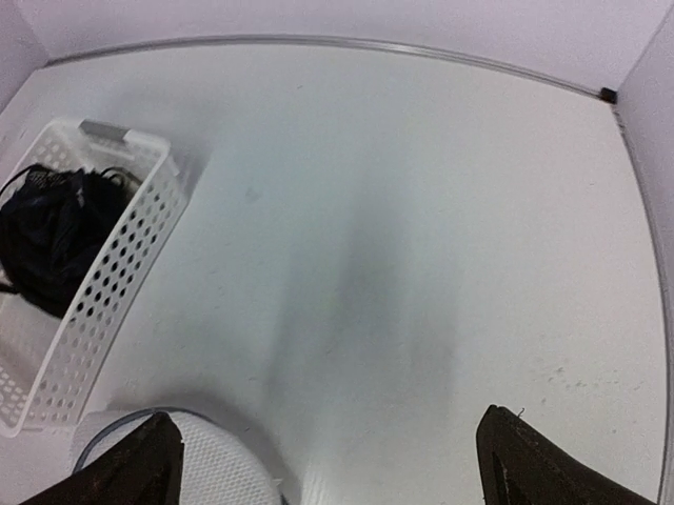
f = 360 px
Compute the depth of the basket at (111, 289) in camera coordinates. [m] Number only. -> 0.277
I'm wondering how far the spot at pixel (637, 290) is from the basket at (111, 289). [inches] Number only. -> 20.9
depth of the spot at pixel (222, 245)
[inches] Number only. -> 13.3
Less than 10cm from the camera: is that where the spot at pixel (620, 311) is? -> Nope
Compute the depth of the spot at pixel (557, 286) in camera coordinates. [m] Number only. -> 0.305
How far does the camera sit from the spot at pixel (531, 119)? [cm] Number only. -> 39.6
